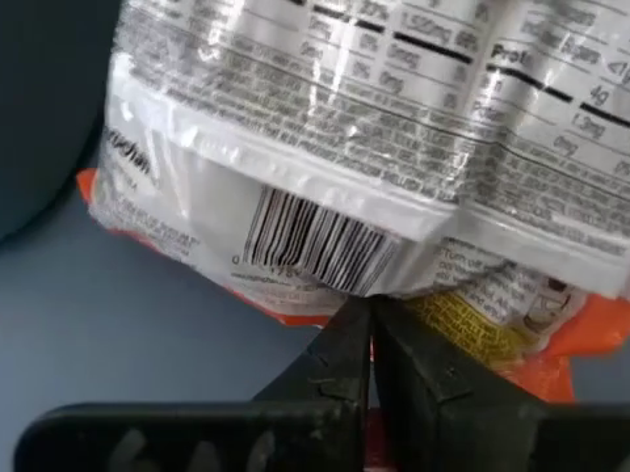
Question: From where this photo was taken, how far away is point 104,185? No need to be exact.
Answer: Roughly 9 cm from the viewpoint.

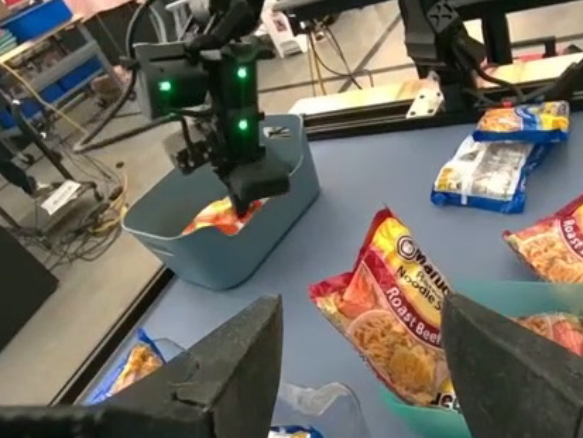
Question: From where this photo was taken, how far away is point 362,164? No need to be exact.
Answer: Roughly 73 cm from the viewpoint.

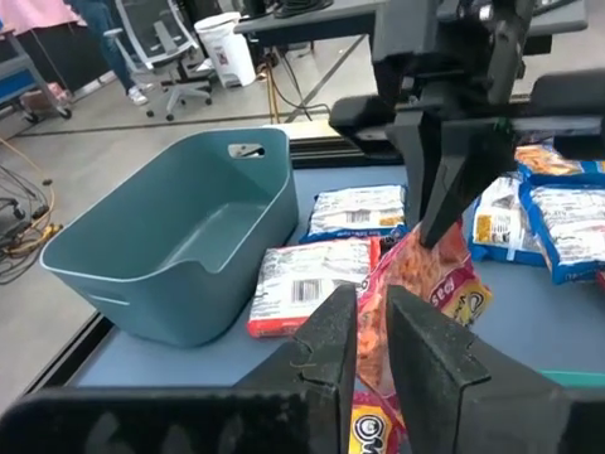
Question: From where this photo was taken, how far away is point 381,203? No need to be exact.
Answer: Roughly 49 cm from the viewpoint.

